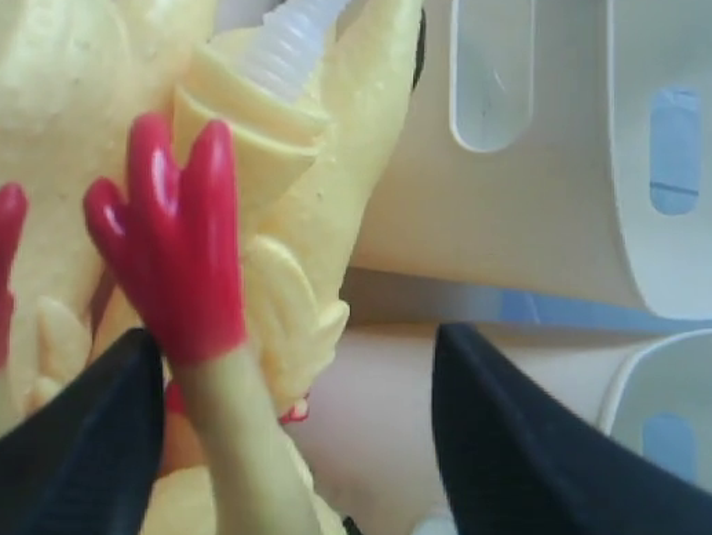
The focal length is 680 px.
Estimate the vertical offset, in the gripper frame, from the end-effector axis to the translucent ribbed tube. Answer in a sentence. The up/down move of the end effector in its own frame that lines it up with the translucent ribbed tube is 4.8cm up.
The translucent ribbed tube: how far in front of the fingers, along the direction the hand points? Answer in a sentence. Along the gripper's pointing direction, the translucent ribbed tube lies ahead of the fingertips by 5.6cm.
